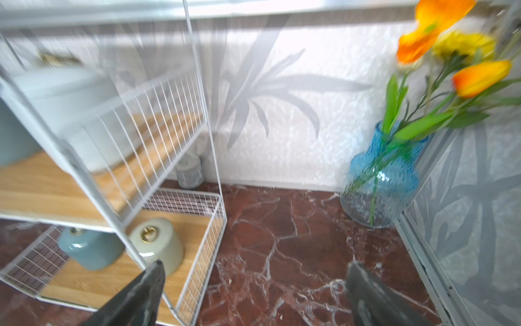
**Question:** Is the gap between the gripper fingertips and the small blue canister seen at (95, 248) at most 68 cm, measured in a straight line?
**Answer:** Yep

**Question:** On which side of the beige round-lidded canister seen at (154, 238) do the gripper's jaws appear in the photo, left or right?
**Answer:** Right

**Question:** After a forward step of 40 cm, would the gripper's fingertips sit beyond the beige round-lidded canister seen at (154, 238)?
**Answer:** Yep

